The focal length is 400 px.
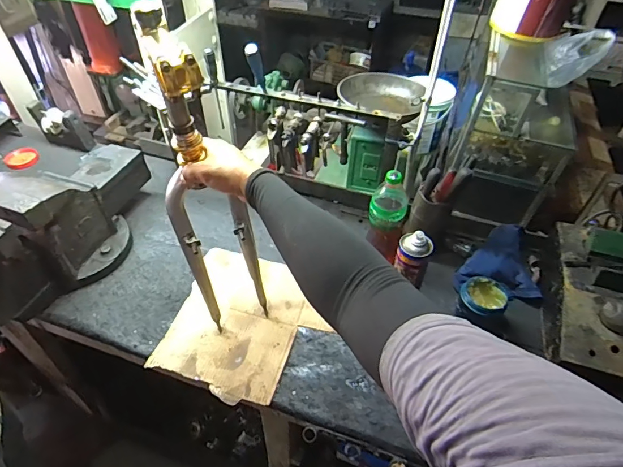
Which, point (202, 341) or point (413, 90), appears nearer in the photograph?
point (202, 341)

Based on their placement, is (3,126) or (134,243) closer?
(134,243)

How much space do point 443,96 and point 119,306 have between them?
3.871ft

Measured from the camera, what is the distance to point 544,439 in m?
0.22

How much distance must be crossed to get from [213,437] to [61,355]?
0.54 m

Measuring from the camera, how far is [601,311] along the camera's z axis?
0.79m

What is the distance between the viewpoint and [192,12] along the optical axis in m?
1.35

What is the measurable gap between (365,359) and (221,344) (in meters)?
0.53

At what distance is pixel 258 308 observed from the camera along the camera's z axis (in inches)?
36.07

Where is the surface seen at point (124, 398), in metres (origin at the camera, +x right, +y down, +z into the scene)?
(-0.684, 0.605, 1.454)

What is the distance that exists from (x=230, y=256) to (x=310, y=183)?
31.6 centimetres

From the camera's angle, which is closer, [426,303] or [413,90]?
[426,303]

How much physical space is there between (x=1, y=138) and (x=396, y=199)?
1.32m

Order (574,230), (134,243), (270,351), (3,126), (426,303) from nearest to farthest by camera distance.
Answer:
(426,303), (270,351), (574,230), (134,243), (3,126)

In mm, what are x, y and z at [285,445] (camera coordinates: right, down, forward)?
(-65, 518, 982)

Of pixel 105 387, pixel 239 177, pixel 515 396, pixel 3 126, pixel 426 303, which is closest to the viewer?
pixel 515 396

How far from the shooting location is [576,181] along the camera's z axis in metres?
1.23

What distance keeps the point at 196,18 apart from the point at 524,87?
39.61 inches

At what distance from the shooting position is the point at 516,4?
37.86 inches

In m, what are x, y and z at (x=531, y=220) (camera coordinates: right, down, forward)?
(0.594, -0.036, 1.105)

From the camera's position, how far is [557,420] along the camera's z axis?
0.22m

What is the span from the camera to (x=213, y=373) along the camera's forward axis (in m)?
0.81

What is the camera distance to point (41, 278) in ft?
2.85
